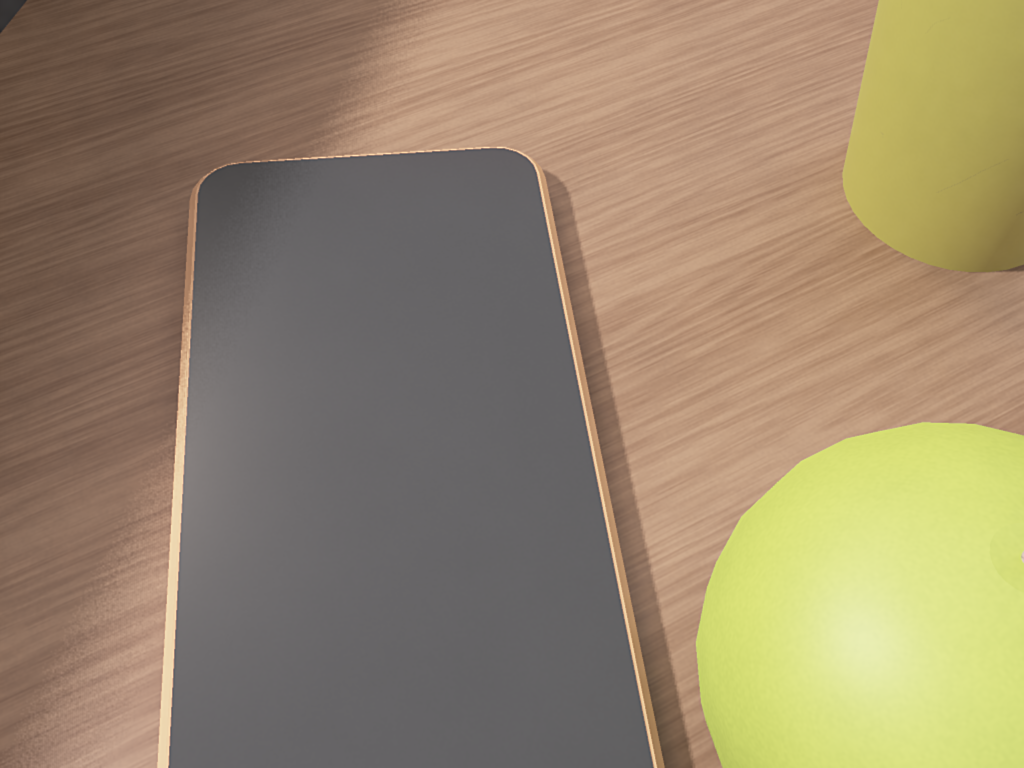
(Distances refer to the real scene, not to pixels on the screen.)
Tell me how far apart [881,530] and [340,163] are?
0.155 m

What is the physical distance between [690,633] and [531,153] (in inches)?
4.88

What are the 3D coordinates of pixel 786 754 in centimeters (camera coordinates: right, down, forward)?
(3.4, 4.6, 14.5)

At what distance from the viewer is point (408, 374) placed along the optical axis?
8.78 inches

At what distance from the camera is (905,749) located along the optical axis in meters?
0.135

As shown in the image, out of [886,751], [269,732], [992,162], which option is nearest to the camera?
[886,751]

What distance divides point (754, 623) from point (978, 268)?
0.448ft

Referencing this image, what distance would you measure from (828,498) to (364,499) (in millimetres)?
86

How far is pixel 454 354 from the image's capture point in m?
0.226

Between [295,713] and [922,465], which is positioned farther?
[295,713]

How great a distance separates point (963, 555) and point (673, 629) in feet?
0.232

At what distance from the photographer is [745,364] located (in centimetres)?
23.7

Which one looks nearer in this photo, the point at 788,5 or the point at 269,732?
the point at 269,732

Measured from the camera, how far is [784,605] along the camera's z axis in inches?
5.81

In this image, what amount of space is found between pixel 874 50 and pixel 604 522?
11.4 cm

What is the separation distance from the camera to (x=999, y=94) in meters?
0.213

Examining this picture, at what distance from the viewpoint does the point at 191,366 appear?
223 mm

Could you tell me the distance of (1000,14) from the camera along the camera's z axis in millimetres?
201

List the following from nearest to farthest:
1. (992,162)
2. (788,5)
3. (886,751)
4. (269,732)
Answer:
1. (886,751)
2. (269,732)
3. (992,162)
4. (788,5)

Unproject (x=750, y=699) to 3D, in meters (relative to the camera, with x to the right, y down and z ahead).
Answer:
(0.031, 0.041, 0.150)

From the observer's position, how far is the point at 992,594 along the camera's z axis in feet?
0.450

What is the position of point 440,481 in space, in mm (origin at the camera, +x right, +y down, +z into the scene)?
(-13, 18, 209)

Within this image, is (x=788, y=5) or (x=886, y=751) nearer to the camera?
(x=886, y=751)
